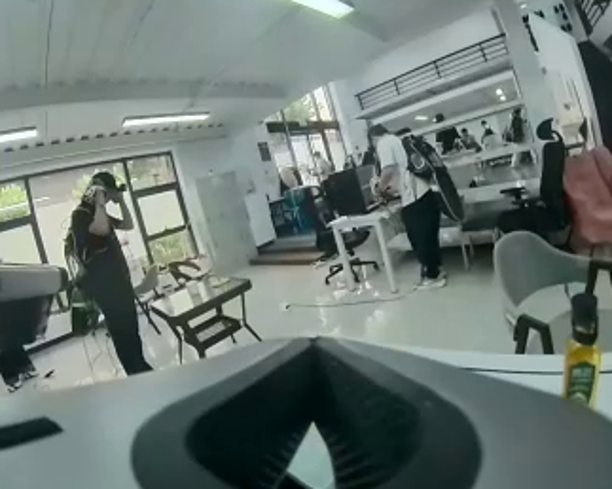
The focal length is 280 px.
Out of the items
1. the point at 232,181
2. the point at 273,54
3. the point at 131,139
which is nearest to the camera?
the point at 273,54

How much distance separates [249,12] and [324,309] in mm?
2879

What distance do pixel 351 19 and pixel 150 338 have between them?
13.972ft

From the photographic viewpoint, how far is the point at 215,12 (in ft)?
6.267

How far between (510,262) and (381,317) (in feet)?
4.675

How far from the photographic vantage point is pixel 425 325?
78.03 inches

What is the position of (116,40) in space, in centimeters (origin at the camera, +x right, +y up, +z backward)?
(-168.0, 170.0, -183.5)

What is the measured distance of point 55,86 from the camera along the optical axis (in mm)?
2046

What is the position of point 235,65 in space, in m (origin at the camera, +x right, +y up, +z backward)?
(-0.876, 2.152, -3.006)

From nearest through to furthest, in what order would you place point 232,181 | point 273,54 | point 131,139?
point 273,54 < point 131,139 < point 232,181

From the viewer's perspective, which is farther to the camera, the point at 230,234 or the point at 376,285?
the point at 230,234

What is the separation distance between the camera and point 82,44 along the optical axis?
5.529 feet

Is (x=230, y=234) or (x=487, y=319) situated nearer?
(x=487, y=319)

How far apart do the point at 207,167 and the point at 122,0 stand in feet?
11.830

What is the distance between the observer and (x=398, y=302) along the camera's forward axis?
95.71 inches

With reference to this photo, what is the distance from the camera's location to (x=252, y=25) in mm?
2262

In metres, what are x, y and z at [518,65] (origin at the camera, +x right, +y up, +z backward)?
(2.119, 1.700, -2.073)

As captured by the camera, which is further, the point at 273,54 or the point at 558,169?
the point at 273,54

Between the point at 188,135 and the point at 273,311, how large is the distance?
141.98 inches

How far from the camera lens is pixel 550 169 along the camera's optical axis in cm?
180.5

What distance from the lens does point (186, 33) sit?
6.853 ft

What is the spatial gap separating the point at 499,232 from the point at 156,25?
3477mm

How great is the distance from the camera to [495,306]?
1839 mm
